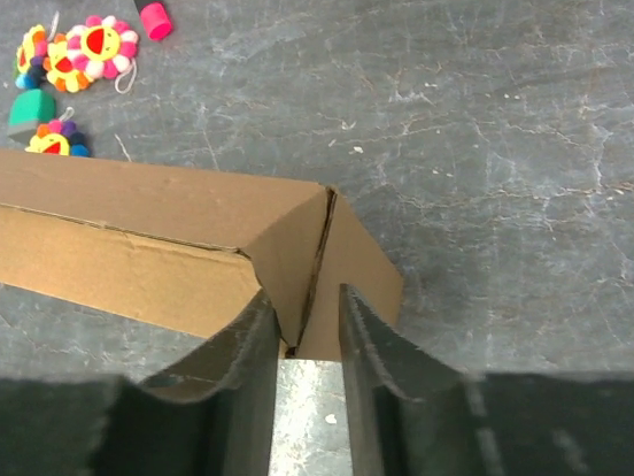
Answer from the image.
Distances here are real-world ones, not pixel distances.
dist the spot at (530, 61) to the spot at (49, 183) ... 327 mm
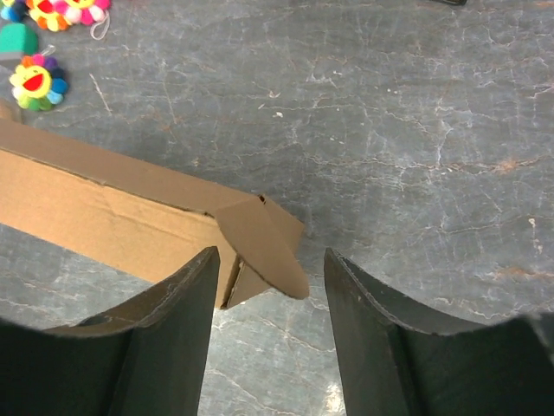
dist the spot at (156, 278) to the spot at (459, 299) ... 273 mm
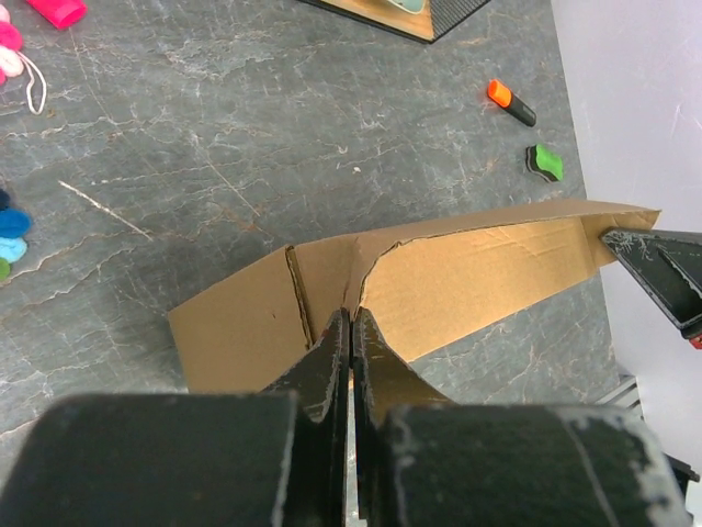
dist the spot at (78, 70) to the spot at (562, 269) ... 365 mm
